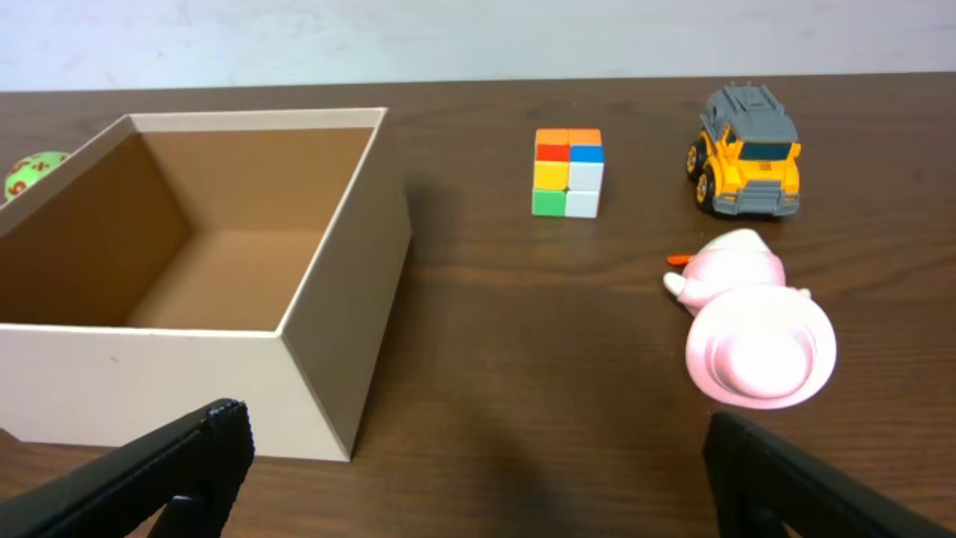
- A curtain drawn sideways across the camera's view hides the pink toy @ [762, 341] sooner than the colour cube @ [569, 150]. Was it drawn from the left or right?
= right
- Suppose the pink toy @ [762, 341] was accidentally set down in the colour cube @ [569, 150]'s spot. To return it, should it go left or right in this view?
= right
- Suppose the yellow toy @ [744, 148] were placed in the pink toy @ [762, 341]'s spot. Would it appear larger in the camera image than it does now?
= yes
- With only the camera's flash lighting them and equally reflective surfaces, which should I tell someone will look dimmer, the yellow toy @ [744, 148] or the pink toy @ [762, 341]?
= the yellow toy
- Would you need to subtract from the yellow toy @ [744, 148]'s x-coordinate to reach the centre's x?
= yes
